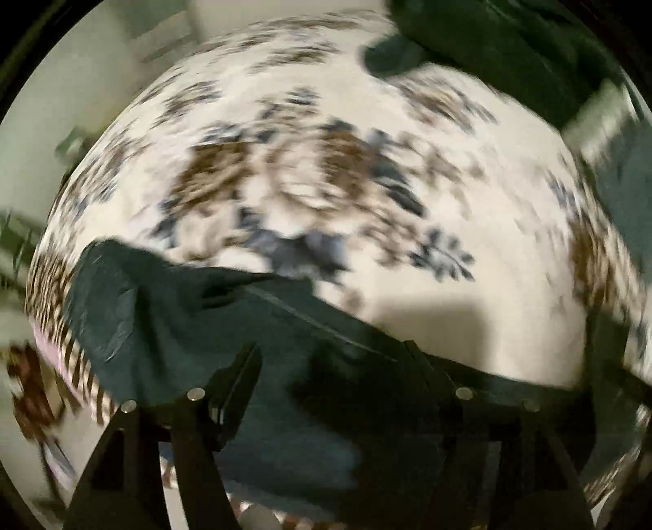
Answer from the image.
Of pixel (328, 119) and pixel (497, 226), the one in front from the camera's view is pixel (497, 226).
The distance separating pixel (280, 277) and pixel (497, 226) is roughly 23.4 cm.
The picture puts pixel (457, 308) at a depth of 20.1 cm.
